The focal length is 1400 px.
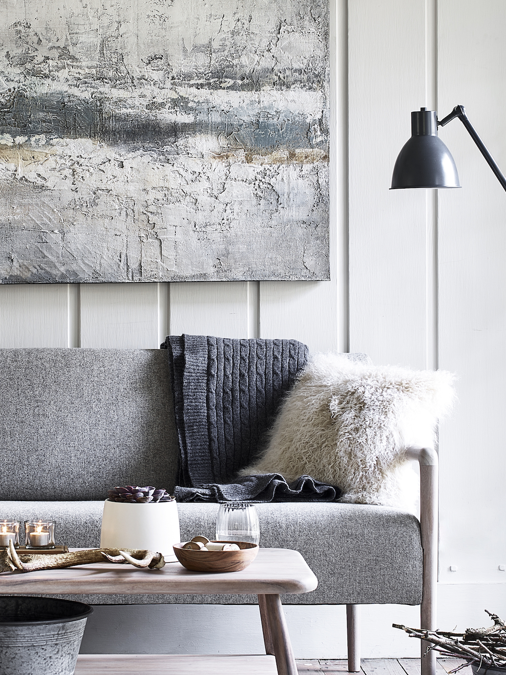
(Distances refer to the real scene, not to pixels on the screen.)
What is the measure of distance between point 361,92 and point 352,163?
222 mm

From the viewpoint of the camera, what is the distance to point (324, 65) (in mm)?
4282

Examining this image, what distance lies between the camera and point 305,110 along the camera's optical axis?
4283 mm

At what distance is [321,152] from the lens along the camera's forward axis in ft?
14.1

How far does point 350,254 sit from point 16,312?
3.43ft

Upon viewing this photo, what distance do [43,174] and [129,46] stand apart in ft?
1.54

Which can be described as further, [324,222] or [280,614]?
[324,222]

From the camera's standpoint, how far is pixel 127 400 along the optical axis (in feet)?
13.5

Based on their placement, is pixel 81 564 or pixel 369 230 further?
pixel 369 230

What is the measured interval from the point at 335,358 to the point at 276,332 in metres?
0.31

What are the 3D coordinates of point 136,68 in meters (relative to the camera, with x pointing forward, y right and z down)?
(4.23, -0.36, -0.82)

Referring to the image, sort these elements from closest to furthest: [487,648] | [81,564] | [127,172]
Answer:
[81,564], [487,648], [127,172]

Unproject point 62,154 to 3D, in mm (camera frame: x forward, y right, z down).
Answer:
(4223, -579, -557)

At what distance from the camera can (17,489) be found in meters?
4.01

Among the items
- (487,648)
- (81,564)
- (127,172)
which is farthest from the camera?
(127,172)

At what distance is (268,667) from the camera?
313 cm

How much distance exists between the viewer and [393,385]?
3895 mm

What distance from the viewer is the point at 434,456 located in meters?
3.76

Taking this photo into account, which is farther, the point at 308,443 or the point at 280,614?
the point at 308,443

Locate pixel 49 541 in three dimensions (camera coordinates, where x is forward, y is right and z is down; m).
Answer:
(3.07, -0.45, 0.45)

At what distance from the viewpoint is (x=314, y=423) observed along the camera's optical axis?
3.93 meters

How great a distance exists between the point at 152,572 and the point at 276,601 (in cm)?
31

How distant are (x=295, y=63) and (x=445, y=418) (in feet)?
3.90
